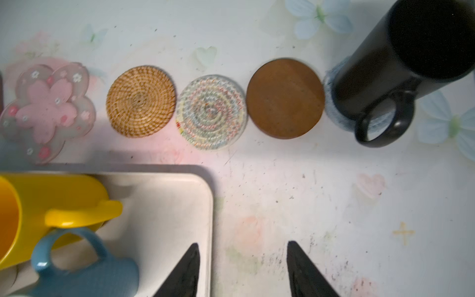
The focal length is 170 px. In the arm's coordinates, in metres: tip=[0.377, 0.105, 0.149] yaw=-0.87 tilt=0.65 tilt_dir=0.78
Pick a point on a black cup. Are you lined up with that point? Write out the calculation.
Black cup: pixel (391, 64)
Spot straight below the gripper: (246, 213)
Error right in the image ≈ 0.129 m
Error up in the image ≈ 0.132 m
Image right, in the arm's axes = (cos(yaw), sin(yaw)) = (cos(-0.87), sin(-0.87)) = (0.645, -0.764)
Image up, in the arm's axes = (-sin(yaw), cos(yaw)) = (0.764, 0.645)
Move = error right × image right + error up × image up = 0.129 × (0.645, -0.764) + 0.132 × (0.764, 0.645) = (0.184, -0.013) m
Target = tip + move = (0.377, 0.105) + (0.184, -0.013) = (0.561, 0.092) m
Length of the move = √(0.184² + (-0.013)²) = 0.184 m
Lined up (within 0.02 m)? 0.184 ≥ 0.02, so no
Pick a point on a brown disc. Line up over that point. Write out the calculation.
Brown disc: pixel (286, 94)
Spot straight below the gripper: (246, 213)
Error right in the image ≈ 0.058 m
Error up in the image ≈ 0.155 m
Image right, in the arm's axes = (cos(yaw), sin(yaw)) = (cos(-0.87), sin(-0.87)) = (0.645, -0.764)
Image up, in the arm's axes = (-sin(yaw), cos(yaw)) = (0.764, 0.645)
Move = error right × image right + error up × image up = 0.058 × (0.645, -0.764) + 0.155 × (0.764, 0.645) = (0.156, 0.056) m
Target = tip + move = (0.377, 0.105) + (0.156, 0.056) = (0.533, 0.161) m
Length of the move = √(0.156² + 0.056²) = 0.166 m
Lined up before moving (within 0.02 m)? 0.166 ≥ 0.02, so no
